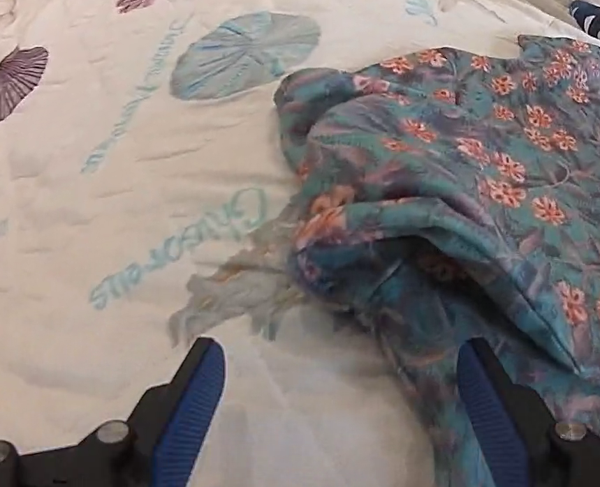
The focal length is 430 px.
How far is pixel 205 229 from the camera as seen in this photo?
0.599 feet

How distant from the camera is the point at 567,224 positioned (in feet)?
0.576

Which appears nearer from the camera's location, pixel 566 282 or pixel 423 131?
pixel 566 282

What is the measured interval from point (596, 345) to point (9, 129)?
43.0 centimetres

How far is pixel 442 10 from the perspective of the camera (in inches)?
12.72

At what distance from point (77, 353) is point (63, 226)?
0.086m

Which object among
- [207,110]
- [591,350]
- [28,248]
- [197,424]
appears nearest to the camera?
[197,424]

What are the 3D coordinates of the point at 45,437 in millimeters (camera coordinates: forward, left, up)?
(138, 104, -77)

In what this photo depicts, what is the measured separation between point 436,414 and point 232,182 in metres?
0.134

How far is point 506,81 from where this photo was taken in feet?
0.805

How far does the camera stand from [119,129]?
0.848 ft

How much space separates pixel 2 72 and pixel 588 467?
53.2 cm

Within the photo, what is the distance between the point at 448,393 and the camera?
0.399 ft

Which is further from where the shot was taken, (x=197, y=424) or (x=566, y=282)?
(x=566, y=282)

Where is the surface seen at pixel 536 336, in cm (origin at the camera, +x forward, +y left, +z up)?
(13.2, -8.3, -3.3)

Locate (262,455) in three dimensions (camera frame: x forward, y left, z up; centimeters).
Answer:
(12.4, 1.3, -6.7)

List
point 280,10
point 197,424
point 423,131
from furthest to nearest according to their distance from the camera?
1. point 280,10
2. point 423,131
3. point 197,424

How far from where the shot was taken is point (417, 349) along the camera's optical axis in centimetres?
13.1

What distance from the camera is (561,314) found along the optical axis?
14.2 cm

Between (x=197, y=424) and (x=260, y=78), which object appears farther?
(x=260, y=78)

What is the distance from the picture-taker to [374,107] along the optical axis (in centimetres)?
18.7

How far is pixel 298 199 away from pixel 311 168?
0.055ft

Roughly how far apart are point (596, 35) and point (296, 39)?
55.9 centimetres
